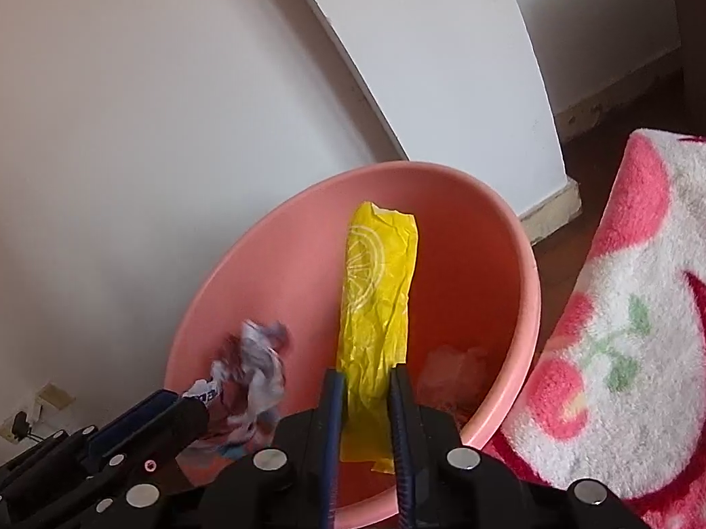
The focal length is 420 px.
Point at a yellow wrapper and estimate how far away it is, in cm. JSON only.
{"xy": [382, 240], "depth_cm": 14.6}
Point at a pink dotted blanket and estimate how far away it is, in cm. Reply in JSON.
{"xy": [657, 383], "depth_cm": 13.8}
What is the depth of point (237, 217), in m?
0.748
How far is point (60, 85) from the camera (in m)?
0.493
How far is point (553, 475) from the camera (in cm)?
13.7
